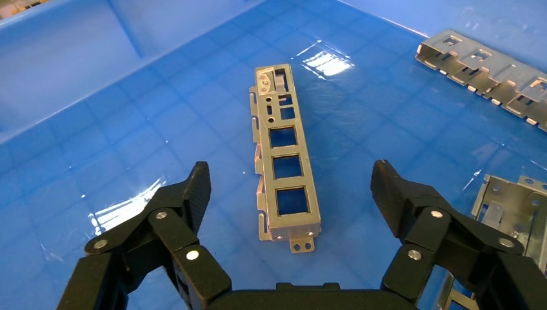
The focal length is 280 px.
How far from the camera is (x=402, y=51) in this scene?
23.8 cm

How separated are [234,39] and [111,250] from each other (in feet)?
0.768

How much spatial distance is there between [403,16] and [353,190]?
180 millimetres

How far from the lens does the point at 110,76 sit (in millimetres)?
254

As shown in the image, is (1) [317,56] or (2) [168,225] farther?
(1) [317,56]

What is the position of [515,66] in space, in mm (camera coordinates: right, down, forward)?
(172, -65, 199)

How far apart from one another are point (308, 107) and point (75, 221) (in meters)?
0.180

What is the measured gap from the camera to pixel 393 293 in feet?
0.227

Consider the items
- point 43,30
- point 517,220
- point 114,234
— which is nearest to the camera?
point 114,234

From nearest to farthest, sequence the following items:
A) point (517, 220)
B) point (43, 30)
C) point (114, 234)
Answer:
point (114, 234) → point (517, 220) → point (43, 30)

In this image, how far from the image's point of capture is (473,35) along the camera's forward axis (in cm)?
21.8

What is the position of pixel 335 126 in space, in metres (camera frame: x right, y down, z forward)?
(0.044, -0.023, 0.203)

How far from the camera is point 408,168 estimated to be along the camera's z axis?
0.178 metres

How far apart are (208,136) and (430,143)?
15.6 centimetres

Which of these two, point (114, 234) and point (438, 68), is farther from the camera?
point (438, 68)

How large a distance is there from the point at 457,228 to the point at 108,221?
0.193m

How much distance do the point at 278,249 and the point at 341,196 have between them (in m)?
0.050

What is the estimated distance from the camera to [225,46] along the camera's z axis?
0.269 m

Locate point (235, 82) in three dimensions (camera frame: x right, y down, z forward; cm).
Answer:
(-3.3, -6.5, 24.0)

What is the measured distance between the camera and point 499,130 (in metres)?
0.184

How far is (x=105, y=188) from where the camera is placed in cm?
19.5

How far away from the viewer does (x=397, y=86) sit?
217 mm

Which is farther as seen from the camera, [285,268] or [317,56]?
[317,56]
